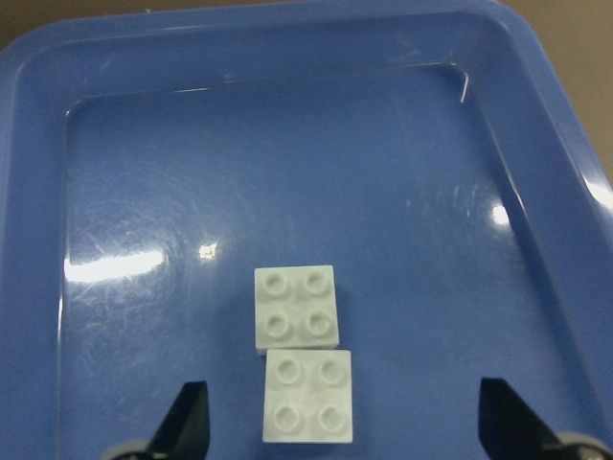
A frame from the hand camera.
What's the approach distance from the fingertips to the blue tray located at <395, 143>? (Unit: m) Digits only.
0.085
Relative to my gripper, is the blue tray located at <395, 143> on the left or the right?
right
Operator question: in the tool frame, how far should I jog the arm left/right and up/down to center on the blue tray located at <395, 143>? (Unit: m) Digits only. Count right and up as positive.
[0.033, 0.094]
